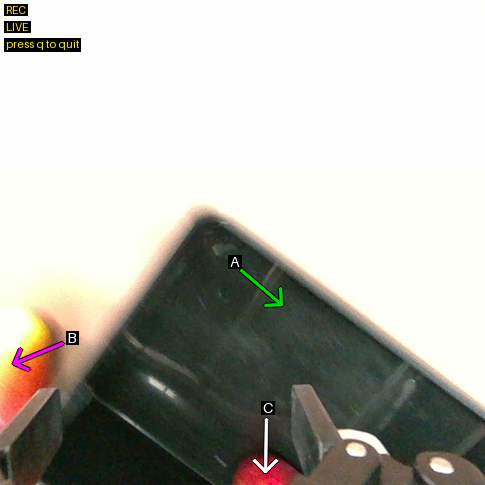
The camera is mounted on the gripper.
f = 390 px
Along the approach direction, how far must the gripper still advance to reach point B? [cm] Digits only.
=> 16.5
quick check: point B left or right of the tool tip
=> left
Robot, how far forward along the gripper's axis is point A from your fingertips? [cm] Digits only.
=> 17.9
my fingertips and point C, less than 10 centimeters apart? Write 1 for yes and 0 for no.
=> 0
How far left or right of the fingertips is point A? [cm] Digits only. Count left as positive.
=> -7.8
